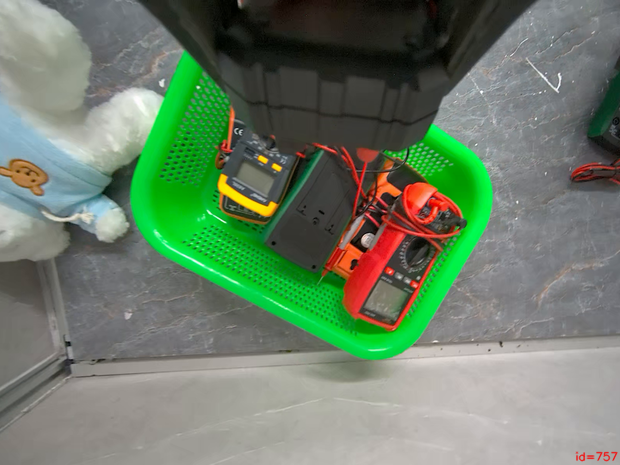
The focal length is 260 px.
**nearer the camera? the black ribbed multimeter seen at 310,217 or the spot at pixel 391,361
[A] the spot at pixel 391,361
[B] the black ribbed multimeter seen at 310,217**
B

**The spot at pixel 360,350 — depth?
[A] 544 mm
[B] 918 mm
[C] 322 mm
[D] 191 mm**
C

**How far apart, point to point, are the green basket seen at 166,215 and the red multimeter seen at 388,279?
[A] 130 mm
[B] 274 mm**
B

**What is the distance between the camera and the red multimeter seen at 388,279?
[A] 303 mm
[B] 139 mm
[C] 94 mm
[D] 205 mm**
A

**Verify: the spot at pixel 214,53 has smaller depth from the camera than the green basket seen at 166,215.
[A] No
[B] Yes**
B

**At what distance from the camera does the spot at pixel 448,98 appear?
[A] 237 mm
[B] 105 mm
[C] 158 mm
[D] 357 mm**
D

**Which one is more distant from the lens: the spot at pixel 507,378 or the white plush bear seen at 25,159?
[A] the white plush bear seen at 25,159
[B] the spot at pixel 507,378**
B

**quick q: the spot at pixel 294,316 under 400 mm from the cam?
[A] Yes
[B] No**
A

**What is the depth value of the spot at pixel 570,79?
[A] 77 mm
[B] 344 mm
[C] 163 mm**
B

